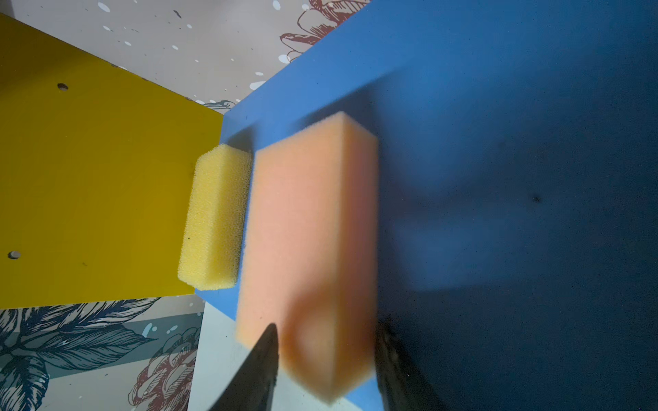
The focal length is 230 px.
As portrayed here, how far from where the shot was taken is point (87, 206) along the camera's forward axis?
0.651ft

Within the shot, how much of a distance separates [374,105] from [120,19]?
0.451 m

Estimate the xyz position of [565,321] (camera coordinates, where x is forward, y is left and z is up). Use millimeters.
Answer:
(63, -65, -30)

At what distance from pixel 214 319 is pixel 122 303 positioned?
20.5 centimetres

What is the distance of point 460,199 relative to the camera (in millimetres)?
86

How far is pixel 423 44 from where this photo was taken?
0.108m

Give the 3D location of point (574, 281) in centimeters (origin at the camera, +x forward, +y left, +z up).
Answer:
(6.3, -6.7, -2.0)

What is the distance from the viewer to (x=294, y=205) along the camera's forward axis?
0.348ft

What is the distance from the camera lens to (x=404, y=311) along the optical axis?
0.094 m

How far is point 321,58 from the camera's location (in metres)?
0.162

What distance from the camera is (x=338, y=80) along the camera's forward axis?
0.478ft

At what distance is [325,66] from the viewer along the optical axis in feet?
0.519

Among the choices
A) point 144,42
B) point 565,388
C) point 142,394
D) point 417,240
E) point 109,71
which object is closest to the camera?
point 565,388

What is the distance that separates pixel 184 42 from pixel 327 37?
1.107 ft

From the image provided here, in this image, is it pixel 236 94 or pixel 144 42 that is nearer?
pixel 144 42

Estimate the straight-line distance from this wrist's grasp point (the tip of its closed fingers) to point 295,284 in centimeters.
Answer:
2.2

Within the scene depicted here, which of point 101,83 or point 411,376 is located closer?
point 411,376

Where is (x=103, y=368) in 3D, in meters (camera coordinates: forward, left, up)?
(0.494, 0.481, -0.334)

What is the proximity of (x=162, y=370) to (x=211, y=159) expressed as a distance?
2.075 ft

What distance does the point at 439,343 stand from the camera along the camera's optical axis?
0.083 metres

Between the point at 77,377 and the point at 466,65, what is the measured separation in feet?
2.551

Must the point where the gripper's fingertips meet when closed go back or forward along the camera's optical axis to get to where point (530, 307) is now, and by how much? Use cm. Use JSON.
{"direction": "back", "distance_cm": 2.6}

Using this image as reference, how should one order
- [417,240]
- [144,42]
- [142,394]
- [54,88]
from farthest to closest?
[142,394]
[144,42]
[54,88]
[417,240]

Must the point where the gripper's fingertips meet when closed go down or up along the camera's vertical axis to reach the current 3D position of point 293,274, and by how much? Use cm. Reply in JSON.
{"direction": "up", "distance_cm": 2.1}

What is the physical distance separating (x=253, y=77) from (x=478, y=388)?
486 millimetres

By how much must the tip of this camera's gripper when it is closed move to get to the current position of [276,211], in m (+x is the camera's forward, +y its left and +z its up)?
(0.021, 0.025, 0.046)

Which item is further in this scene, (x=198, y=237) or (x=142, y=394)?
(x=142, y=394)
